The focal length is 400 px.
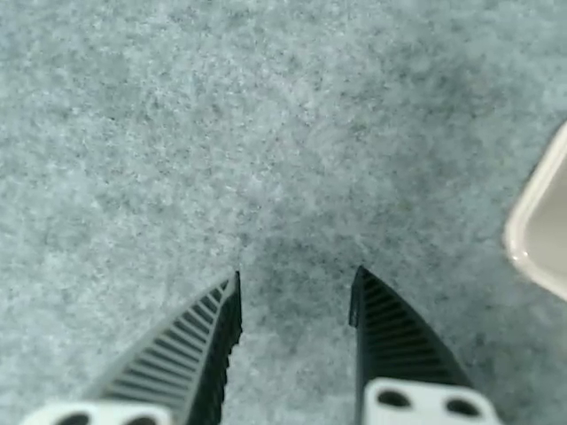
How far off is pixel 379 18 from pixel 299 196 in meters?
0.065

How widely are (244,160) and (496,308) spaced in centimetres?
10.2

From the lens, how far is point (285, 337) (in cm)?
14.0

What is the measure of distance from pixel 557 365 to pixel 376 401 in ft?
0.371

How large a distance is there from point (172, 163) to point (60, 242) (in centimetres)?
4.5

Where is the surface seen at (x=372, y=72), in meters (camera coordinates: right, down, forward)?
(0.032, -0.045, 0.136)

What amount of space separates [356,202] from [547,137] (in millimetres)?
70

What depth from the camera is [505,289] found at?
142 mm

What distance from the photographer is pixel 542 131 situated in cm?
13.9

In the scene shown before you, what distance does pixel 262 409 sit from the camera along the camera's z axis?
0.461 ft

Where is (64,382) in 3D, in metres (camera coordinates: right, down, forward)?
(-0.071, 0.060, 0.137)

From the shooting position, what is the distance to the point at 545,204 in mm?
136

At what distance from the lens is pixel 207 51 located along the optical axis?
0.438ft

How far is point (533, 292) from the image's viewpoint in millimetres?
142

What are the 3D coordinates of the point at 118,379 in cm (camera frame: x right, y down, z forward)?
(-3.2, 3.5, 8.2)

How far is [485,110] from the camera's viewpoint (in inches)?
5.44

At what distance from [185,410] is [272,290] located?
0.219 feet

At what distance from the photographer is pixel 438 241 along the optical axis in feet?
0.459
